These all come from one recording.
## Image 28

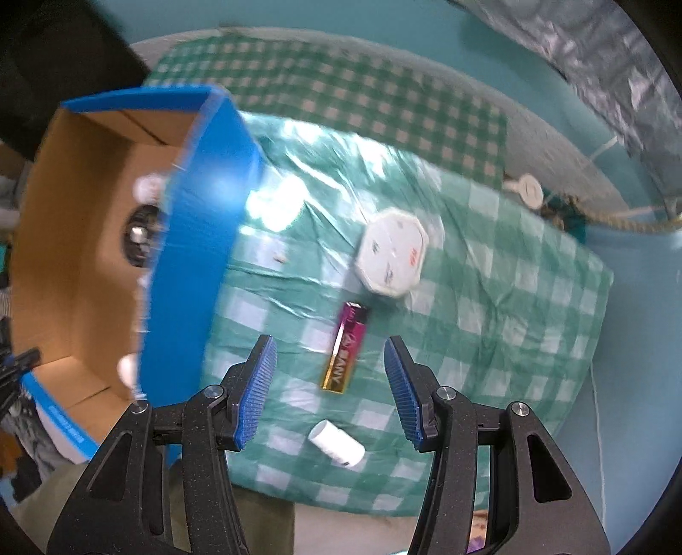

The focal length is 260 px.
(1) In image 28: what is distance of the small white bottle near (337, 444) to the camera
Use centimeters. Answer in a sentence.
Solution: Along the camera's viewing axis, the small white bottle near (337, 444) is 19.8 centimeters out.
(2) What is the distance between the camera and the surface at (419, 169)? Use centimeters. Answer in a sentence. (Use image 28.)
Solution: The z-distance from the camera to the surface at (419, 169) is 21.8 centimeters.
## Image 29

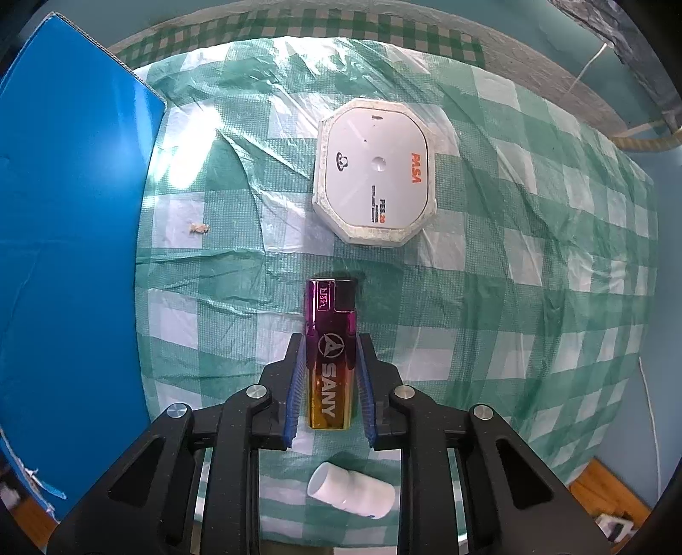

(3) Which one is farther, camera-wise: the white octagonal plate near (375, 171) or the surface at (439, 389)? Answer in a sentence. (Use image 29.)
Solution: Comparing how far the white octagonal plate near (375, 171) and the surface at (439, 389) are from the camera, the farther is the surface at (439, 389).
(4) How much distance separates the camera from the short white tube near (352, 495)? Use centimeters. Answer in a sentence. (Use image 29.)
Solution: The scene depth at the short white tube near (352, 495) is 11.0 centimeters.
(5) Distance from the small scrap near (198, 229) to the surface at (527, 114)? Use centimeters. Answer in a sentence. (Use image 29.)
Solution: The 3D distance between the surface at (527, 114) and the small scrap near (198, 229) comes to 21.6 centimeters.
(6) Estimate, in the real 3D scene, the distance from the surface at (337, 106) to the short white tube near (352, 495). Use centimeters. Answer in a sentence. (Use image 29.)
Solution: Between the surface at (337, 106) and the short white tube near (352, 495), the distance is 21.3 centimeters.
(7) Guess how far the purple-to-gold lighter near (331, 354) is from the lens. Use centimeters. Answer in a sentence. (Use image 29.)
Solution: The purple-to-gold lighter near (331, 354) appears at a camera distance of 11.6 centimeters.
